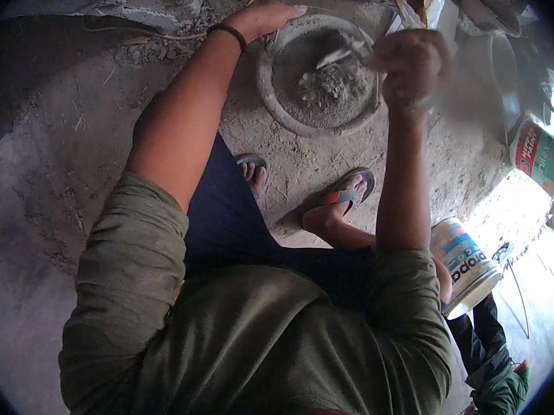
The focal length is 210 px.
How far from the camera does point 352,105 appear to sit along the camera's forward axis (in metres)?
0.354

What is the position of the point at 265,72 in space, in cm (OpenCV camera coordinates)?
(-1.7, -23.1, 31.3)

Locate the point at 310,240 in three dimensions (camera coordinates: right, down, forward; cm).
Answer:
(11.8, 11.7, 74.5)

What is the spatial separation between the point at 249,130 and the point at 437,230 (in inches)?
33.76

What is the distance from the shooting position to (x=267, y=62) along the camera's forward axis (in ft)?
0.992

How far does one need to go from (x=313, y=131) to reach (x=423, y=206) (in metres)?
0.245

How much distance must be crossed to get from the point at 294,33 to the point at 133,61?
1.405ft

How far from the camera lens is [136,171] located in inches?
7.01

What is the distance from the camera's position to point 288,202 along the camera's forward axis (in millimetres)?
661

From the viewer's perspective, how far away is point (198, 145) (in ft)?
0.685

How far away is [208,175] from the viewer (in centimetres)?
29.9

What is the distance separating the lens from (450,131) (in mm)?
517

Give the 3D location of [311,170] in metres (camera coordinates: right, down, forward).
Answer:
(0.101, -0.109, 0.613)

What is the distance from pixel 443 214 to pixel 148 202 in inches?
40.13

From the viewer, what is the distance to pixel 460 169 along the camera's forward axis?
23.59 inches

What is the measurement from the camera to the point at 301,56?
0.343 m

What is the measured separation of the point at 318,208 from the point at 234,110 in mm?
358
